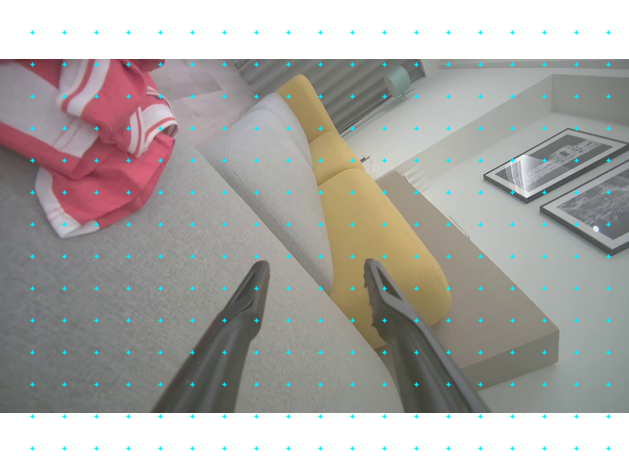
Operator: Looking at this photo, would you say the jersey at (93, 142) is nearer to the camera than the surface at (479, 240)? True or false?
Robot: True
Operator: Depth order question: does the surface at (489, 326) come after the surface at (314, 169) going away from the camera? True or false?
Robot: False
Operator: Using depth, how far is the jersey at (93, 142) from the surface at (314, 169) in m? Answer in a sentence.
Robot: The jersey at (93, 142) and the surface at (314, 169) sit about 1.86 m from each other.
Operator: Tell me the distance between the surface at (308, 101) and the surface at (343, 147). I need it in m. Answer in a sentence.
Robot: The 3D distance between the surface at (308, 101) and the surface at (343, 147) comes to 0.96 m.
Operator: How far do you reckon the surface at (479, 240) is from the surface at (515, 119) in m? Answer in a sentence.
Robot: The surface at (479, 240) and the surface at (515, 119) sit about 1.18 m from each other.
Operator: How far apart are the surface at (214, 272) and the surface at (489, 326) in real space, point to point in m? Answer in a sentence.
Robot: In the real scene, the surface at (214, 272) and the surface at (489, 326) are separated by 0.94 m, point to point.
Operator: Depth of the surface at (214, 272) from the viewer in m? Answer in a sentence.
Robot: The distance between the lens and the surface at (214, 272) is 0.27 m.
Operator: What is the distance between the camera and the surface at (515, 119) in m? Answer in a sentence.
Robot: From the viewpoint of this photo, the surface at (515, 119) is 1.77 m away.
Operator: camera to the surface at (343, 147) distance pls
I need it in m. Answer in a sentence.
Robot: Looking through the camera, the surface at (343, 147) is about 2.03 m away.
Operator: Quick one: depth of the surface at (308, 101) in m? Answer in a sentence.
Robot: In camera coordinates, the surface at (308, 101) has a depth of 2.57 m.
